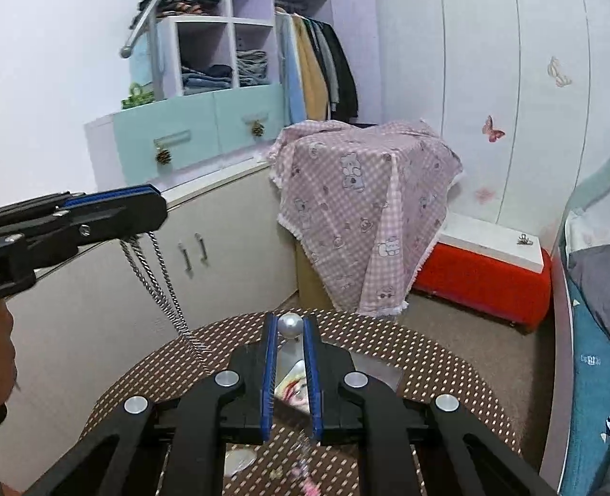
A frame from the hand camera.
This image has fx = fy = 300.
The point at [287, 442] is at a depth of 29 cm.
From the lens, the point at [46, 347] is about 52 cm away.
Along the camera's viewing axis, the point at [135, 19] is 72 cm out.
Depth-wise, of the point at [372, 142] and the point at [301, 259], the nearer is the point at [372, 142].
